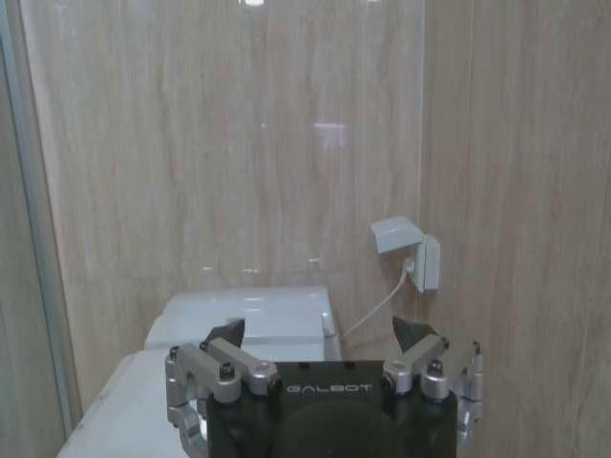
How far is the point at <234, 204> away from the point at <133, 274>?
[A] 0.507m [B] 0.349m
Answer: [B]
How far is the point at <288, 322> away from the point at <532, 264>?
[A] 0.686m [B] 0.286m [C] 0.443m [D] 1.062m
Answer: [C]
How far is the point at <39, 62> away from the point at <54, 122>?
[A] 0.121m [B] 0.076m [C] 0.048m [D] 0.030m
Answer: [A]
